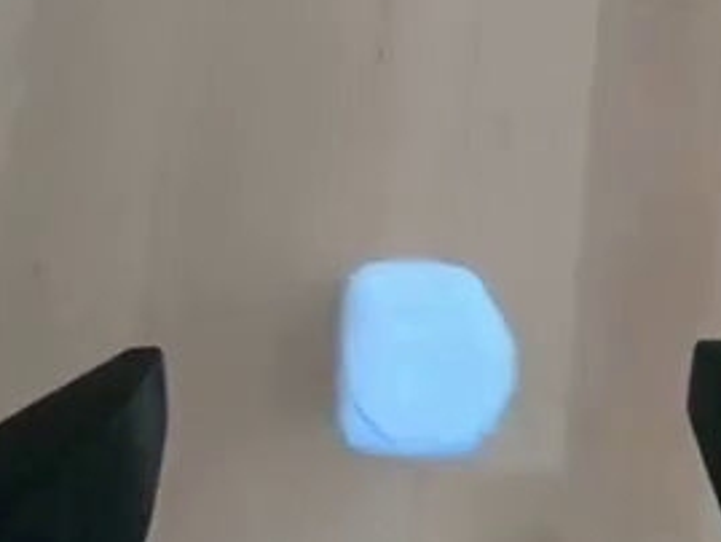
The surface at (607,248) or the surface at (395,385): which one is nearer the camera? surface at (395,385)
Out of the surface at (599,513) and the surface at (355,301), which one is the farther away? surface at (599,513)
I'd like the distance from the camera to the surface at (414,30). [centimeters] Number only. 29.1
